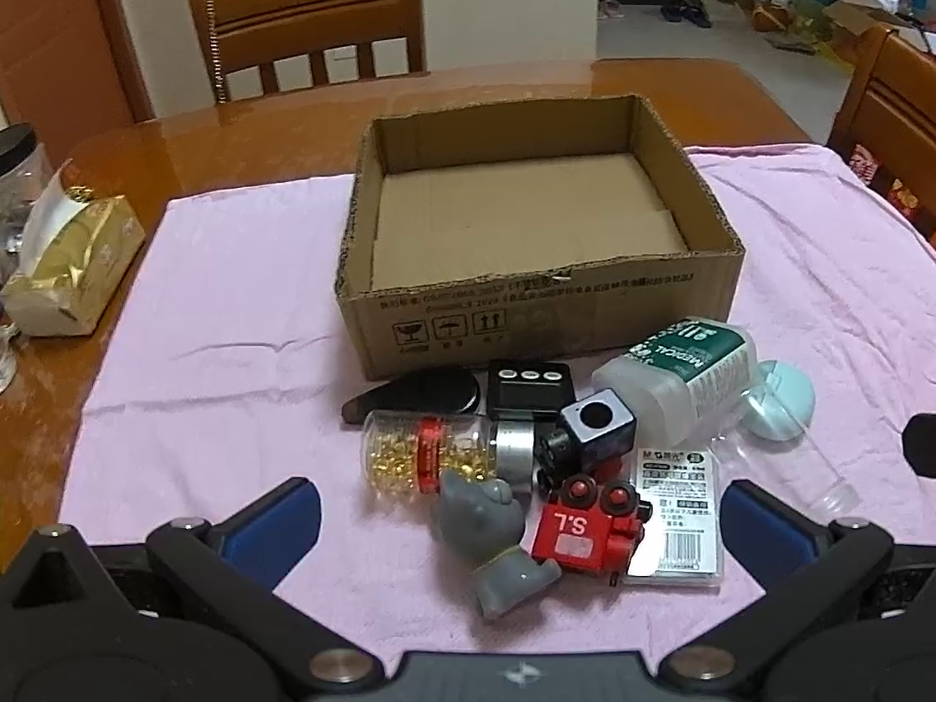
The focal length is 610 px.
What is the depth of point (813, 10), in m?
2.828
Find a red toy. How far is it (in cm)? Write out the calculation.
Position in the image: (590, 526)
Edge pixels: (543, 508), (640, 540)
Size in pixels = sqrt((640 - 543)**2 + (540 - 508)**2) = 102 px
Real size ~ 5.2 cm
Distance = focal length * real size / size in pixels = 610 * 5.2 / 102 = 31.1 cm
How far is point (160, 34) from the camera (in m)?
1.809
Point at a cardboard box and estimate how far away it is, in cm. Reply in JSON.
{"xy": [508, 229], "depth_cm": 48.0}
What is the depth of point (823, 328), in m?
0.421
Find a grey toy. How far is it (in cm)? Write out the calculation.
Position in the image: (480, 519)
Edge pixels: (448, 469), (526, 600)
Size in pixels = sqrt((526 - 448)**2 + (600 - 469)**2) = 152 px
Real size ~ 7.3 cm
Distance = focal length * real size / size in pixels = 610 * 7.3 / 152 = 29.3 cm
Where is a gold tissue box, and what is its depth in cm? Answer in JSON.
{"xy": [73, 281], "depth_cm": 40.9}
